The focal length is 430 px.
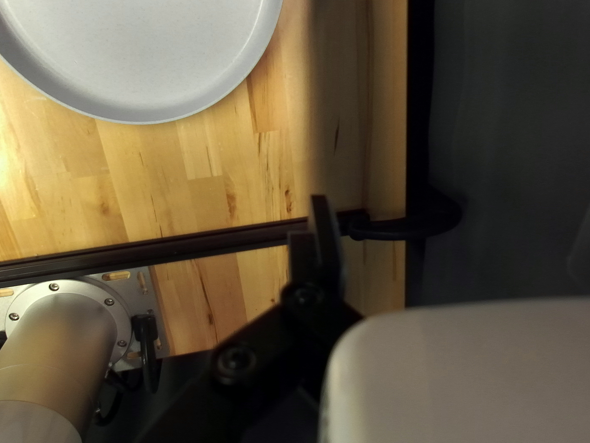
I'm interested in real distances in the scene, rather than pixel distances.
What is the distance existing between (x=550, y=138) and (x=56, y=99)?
0.41 metres

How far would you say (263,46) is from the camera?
0.37 metres

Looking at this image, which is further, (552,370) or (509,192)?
(509,192)

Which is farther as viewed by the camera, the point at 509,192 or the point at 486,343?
the point at 509,192

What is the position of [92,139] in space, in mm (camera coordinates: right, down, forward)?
(-187, -75, 392)

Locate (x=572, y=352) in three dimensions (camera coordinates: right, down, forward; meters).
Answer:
(0.044, 0.021, 0.070)

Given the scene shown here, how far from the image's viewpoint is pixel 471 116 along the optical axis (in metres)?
0.46

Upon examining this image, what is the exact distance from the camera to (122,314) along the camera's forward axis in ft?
1.52

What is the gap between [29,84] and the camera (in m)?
0.34

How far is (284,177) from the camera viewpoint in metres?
0.44

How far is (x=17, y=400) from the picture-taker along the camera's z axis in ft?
1.01

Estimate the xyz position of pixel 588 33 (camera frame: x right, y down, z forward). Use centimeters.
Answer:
(21.3, -13.6, 32.3)

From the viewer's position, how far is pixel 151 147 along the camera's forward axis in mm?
403

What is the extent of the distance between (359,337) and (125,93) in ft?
1.20

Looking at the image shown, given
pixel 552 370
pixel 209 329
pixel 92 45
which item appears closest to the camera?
pixel 552 370

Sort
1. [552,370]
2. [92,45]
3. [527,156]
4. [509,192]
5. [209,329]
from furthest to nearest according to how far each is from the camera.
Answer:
1. [209,329]
2. [509,192]
3. [527,156]
4. [92,45]
5. [552,370]

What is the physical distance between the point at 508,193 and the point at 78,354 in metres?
0.42

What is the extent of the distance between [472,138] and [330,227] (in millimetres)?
389

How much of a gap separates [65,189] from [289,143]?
0.718 feet

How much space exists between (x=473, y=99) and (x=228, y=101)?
24.8cm

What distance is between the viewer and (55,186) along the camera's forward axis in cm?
40.3

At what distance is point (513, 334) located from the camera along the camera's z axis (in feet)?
0.24

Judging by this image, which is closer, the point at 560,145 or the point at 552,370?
the point at 552,370
